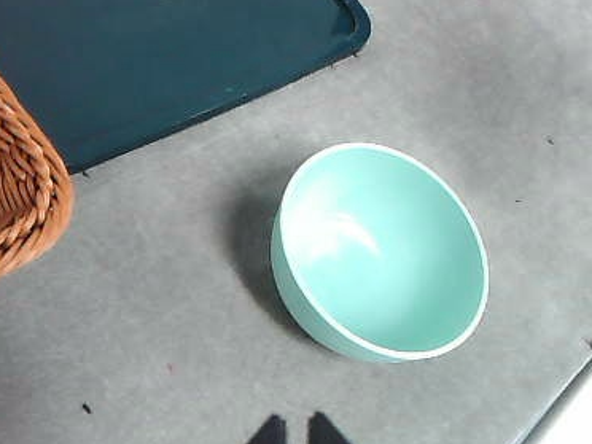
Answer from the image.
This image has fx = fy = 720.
Width across the teal bowl seen at (382, 250), please.
That'd be about 0.117 metres.

Estimate the distance between the camera and the tray seen at (126, 8).
Somewhere near 0.426 metres.

What depth would a depth sensor at the camera report for the teal bowl seen at (382, 250)?
Roughly 0.428 metres.

